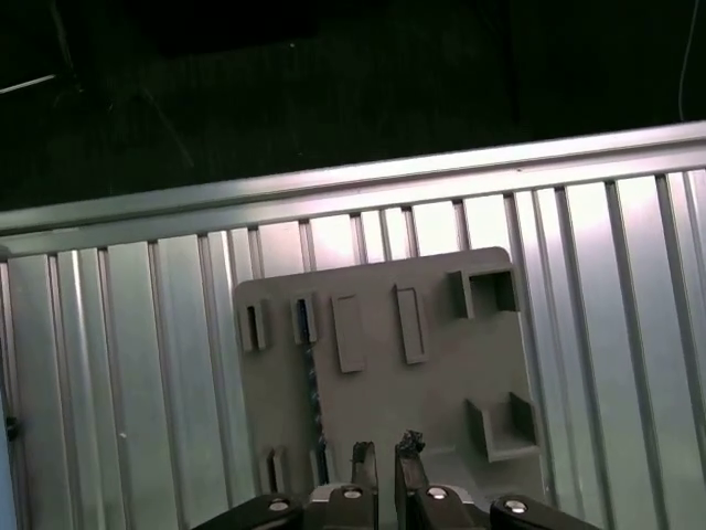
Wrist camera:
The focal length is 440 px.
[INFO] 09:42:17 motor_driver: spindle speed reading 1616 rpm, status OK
Query: What's the camera's distance to the surface at (x=591, y=331), in centimeters? Just the number.
Result: 33.1
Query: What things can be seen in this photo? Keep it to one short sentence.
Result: A grey plastic board with raised holders, a ribbed metal surface with a rail, and the dark jaws of a gripper.
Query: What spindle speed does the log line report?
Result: 1616 rpm
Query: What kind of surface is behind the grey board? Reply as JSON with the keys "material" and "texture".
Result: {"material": "metal", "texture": "ribbed"}
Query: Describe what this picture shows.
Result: A gripper with dark jaws points towards a grey board with slots and raised holders, which is set against a shiny ribbed metal surface with a dark area beyond it.
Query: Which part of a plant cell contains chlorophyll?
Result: The chloroplast
Query: I'm wondering how far the surface at (x=364, y=38) is from the surface at (x=457, y=342). (Unit: centimeters) Just the number.
Result: 103.3
